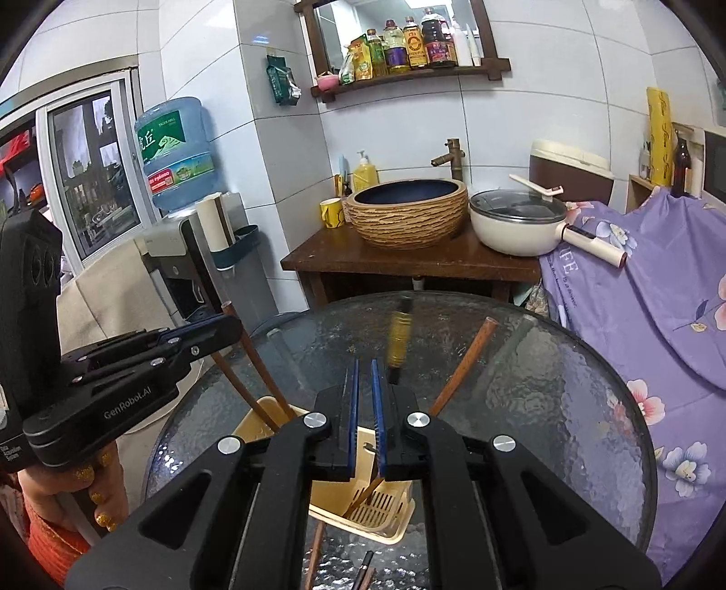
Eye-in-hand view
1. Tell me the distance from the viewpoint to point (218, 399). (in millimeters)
428 mm
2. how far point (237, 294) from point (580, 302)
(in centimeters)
106 cm
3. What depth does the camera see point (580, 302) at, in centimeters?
52 cm
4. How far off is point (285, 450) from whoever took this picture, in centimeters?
7 cm
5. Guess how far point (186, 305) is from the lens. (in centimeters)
97 cm
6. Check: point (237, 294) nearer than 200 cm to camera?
yes
